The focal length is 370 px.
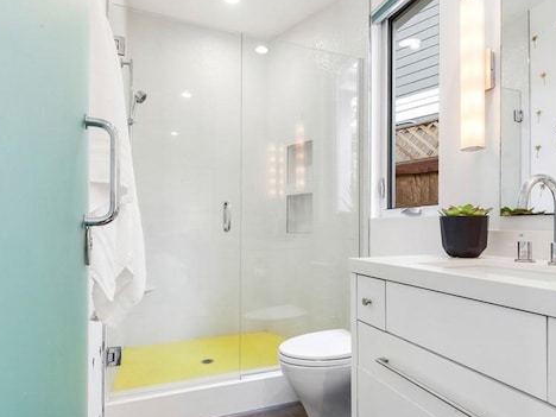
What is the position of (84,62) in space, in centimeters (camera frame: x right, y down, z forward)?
(-50, -37, 96)

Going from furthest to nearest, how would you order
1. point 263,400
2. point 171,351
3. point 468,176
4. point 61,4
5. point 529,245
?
point 171,351 → point 263,400 → point 468,176 → point 529,245 → point 61,4

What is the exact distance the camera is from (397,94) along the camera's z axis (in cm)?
214

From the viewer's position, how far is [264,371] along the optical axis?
6.88 feet

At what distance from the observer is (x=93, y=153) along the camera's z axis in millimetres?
1088

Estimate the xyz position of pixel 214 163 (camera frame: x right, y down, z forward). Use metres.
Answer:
(-0.45, -0.31, 2.60)

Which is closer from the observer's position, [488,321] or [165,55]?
[488,321]

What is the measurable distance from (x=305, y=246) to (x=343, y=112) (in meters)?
0.95

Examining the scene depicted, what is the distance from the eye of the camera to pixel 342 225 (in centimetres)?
236

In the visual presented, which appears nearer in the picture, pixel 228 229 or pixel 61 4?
pixel 61 4

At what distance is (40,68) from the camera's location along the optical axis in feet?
2.00

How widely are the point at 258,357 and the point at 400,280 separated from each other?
1473 millimetres

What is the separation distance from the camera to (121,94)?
1.22 meters

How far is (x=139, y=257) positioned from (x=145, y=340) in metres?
1.56

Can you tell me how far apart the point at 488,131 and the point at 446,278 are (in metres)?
0.88

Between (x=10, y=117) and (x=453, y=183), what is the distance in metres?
1.63

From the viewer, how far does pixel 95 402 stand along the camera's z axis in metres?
1.50

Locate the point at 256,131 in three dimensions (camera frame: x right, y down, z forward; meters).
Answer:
(-0.16, -0.56, 2.68)

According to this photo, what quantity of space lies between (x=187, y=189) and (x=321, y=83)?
1.18 metres

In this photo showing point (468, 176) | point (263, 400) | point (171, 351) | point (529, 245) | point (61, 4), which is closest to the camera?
point (61, 4)

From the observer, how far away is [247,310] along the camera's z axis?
260 centimetres

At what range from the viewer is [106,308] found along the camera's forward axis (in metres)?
1.10

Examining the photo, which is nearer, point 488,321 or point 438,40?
point 488,321
